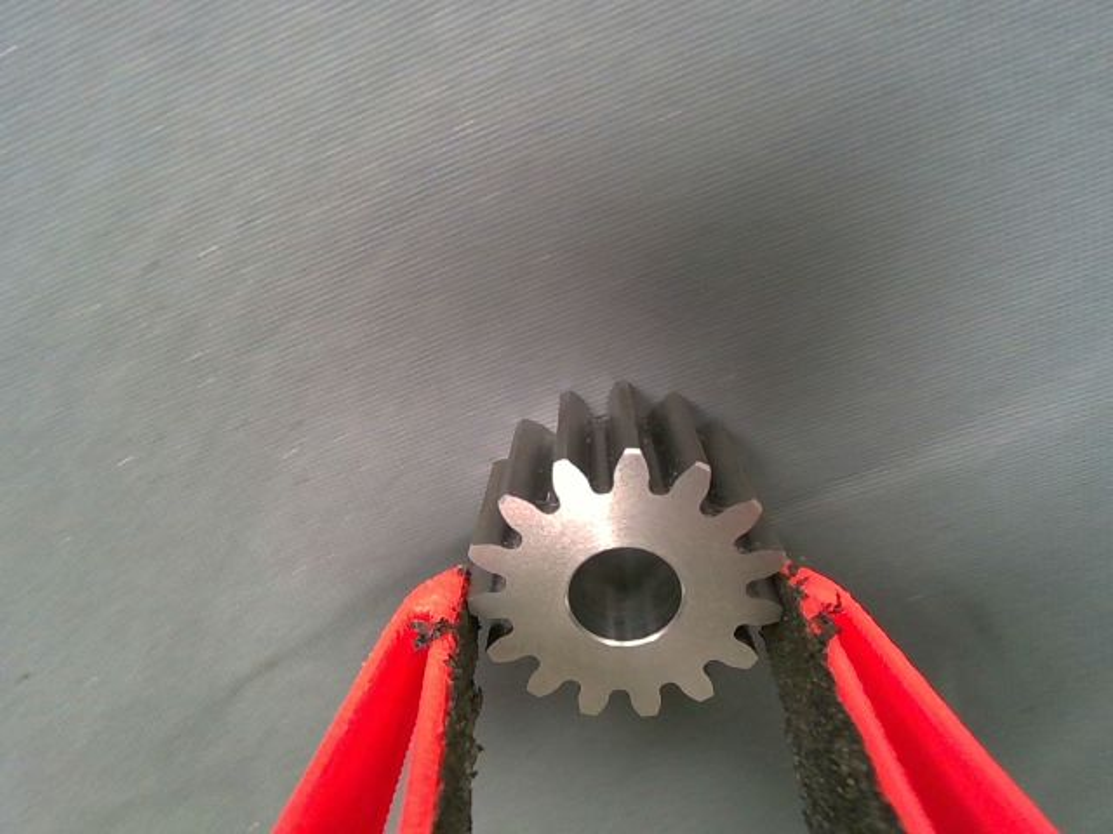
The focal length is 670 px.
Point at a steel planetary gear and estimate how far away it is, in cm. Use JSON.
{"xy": [666, 598], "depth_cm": 8.8}
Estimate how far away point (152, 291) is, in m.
0.097
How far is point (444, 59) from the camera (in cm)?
8.5
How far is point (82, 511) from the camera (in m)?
0.111
